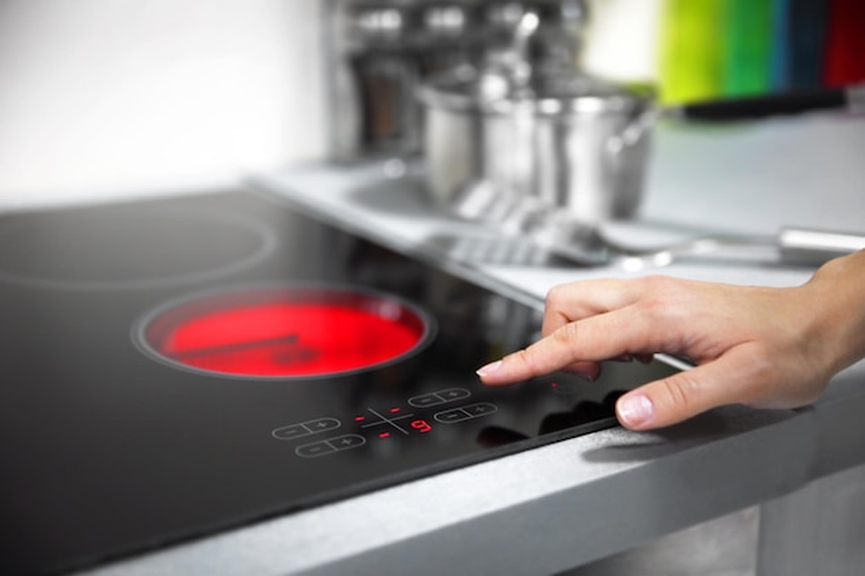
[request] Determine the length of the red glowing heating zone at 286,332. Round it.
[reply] Roughly 0.16 meters at its longest.
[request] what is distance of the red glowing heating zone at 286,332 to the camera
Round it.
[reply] It's roughly 0.84 meters from the lens.
